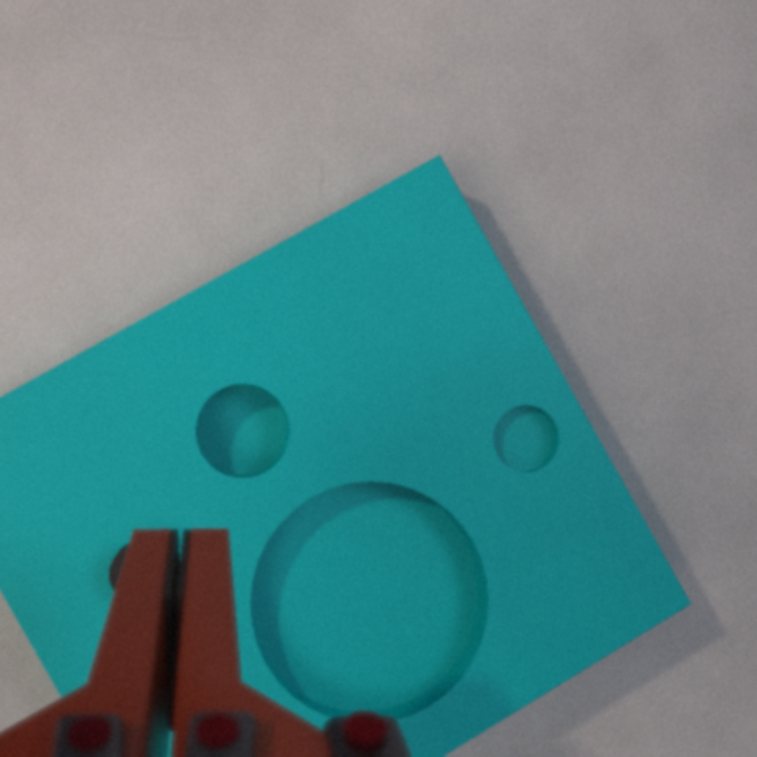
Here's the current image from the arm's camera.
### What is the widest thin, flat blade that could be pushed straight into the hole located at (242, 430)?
about 19 mm

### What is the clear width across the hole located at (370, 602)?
about 50 mm

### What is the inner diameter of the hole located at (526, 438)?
about 14 mm

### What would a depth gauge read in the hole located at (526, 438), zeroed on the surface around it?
about 3 mm

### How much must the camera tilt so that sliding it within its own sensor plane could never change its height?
about 10 degrees

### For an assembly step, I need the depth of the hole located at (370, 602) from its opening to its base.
about 8 mm

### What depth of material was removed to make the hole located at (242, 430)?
about 10 mm

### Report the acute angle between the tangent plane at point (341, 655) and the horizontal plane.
about 0 degrees

